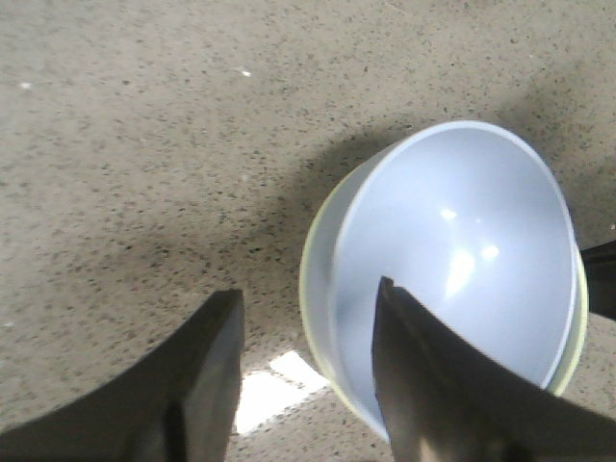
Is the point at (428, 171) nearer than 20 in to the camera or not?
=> yes
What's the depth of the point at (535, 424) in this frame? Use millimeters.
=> Close to 64 mm.
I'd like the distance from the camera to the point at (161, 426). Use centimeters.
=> It's roughly 6.6 cm from the lens.
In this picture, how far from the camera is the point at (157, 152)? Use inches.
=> The point at (157, 152) sits about 9.8 in away.
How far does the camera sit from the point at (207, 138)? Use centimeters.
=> Its depth is about 25.5 cm.
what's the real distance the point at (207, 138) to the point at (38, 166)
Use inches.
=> approx 3.3 in
